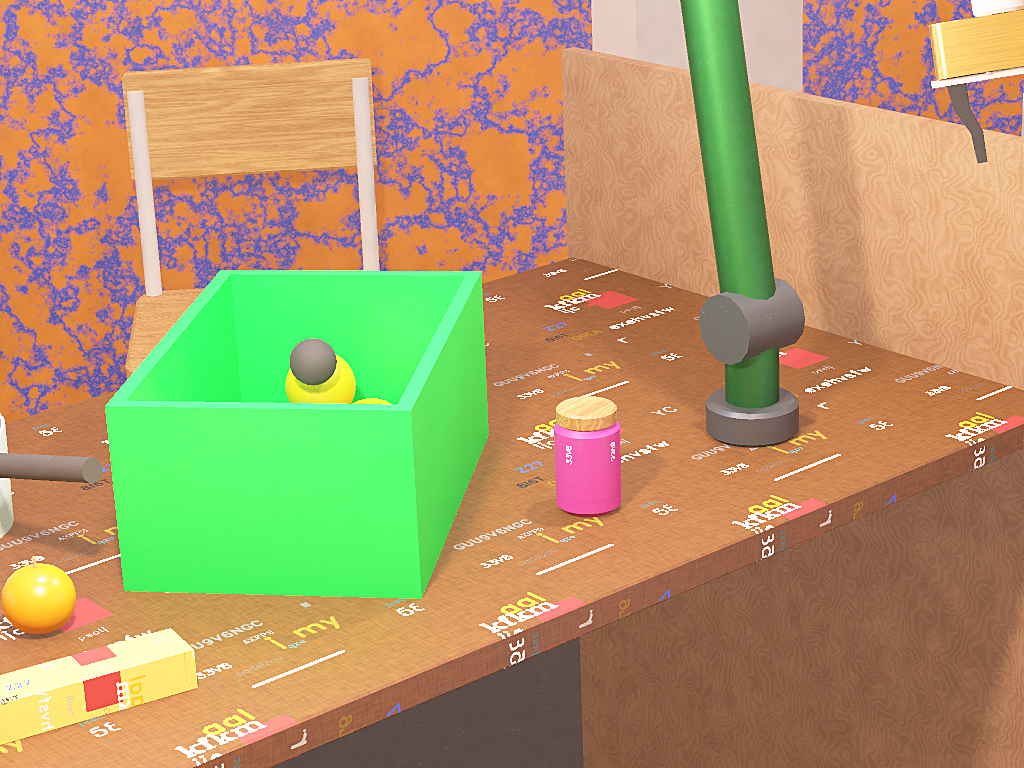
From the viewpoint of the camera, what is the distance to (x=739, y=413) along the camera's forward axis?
2.273 m

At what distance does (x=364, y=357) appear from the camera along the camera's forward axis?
231.7 cm

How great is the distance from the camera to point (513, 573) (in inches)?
79.91

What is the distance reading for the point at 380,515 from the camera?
1.967m

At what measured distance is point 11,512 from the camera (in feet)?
7.118

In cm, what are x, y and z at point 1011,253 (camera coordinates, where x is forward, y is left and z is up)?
(236.9, -50.2, 13.1)

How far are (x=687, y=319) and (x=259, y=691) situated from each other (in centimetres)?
95.7

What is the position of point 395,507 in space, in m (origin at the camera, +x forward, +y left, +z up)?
(1.963, 0.097, -0.103)

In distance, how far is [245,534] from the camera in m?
1.991

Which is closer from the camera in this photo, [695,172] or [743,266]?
[743,266]

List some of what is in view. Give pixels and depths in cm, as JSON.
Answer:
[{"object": "ball", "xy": [313, 361], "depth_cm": 217.8}]

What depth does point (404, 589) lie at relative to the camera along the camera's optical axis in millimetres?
1988

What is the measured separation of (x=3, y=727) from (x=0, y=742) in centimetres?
1.2

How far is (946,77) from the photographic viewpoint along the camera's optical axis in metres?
1.959

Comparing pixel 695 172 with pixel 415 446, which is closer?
pixel 415 446

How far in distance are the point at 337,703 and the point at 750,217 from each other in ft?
2.248

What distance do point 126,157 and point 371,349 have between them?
6.942 ft

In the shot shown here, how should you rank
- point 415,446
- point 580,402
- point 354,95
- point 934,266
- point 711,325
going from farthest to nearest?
point 354,95 → point 934,266 → point 711,325 → point 580,402 → point 415,446
